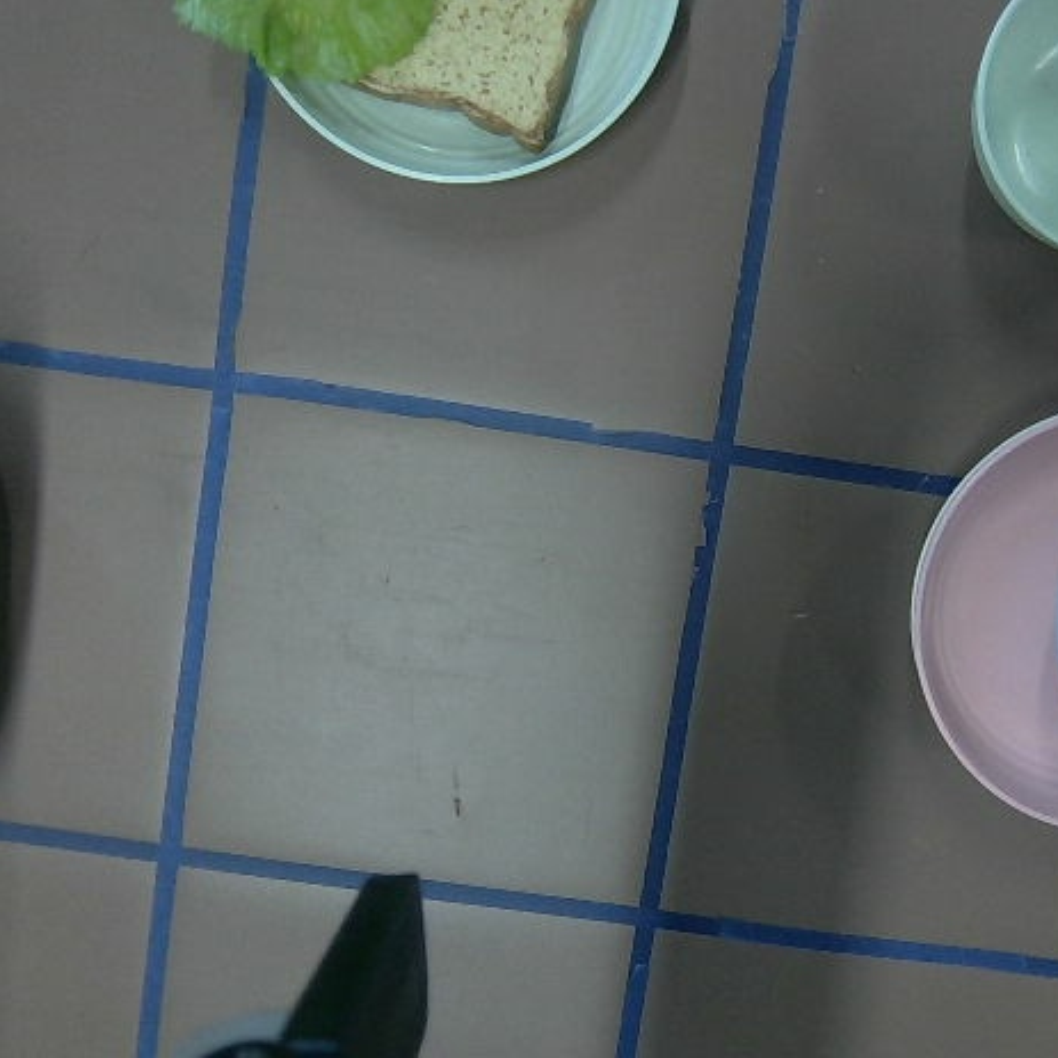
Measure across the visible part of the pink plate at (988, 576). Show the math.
Physical size: about 19.2 cm
Edge pixels: (1036, 816), (1052, 419)
Apparent size = sqrt((1052 - 1036)^2 + (816 - 419)^2) = 397 px
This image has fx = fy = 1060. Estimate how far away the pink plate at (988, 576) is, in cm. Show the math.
Distance = focal length * physical size / apparent size = 1060 * 19.2 / 397 = 51.3 cm
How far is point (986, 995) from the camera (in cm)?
55.2
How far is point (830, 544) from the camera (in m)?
0.526
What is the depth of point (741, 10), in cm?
50.0
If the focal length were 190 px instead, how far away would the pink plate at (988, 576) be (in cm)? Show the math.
Distance = focal length * physical size / apparent size = 190 * 19.2 / 397 = 9.2 cm
